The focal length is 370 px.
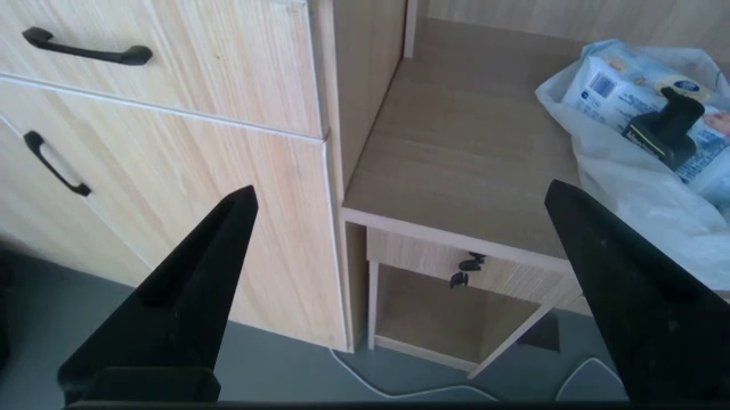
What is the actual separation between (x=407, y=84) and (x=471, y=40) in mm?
174

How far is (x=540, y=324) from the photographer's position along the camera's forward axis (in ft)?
3.563

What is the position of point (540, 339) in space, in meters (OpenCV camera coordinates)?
(0.476, 0.354, 1.058)

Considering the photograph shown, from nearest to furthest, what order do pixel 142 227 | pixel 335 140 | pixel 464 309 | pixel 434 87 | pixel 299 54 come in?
pixel 299 54 → pixel 335 140 → pixel 434 87 → pixel 142 227 → pixel 464 309

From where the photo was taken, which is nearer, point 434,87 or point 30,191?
point 434,87

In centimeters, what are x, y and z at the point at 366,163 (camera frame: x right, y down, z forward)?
(-0.3, -6.4, 48.5)

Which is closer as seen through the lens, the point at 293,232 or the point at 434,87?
the point at 293,232

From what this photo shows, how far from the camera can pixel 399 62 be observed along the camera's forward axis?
1.994 ft

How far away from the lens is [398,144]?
0.505m

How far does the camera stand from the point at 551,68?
61.0 centimetres

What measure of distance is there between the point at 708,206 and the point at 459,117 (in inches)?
11.53

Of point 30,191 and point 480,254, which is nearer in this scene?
point 480,254

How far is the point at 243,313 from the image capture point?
887mm

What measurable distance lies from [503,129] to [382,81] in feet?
0.592

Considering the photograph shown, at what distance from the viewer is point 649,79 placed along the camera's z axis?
1.444 ft

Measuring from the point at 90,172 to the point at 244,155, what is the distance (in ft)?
0.918

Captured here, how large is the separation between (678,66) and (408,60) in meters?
0.368

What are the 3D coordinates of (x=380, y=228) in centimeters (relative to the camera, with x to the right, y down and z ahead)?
(1.4, 1.8, 45.7)

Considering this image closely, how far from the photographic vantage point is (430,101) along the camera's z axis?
555mm

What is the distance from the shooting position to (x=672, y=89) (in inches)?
16.31

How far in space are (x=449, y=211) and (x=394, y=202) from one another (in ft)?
0.218

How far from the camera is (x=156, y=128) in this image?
1.321ft

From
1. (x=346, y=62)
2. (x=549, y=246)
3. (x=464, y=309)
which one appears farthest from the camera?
(x=464, y=309)
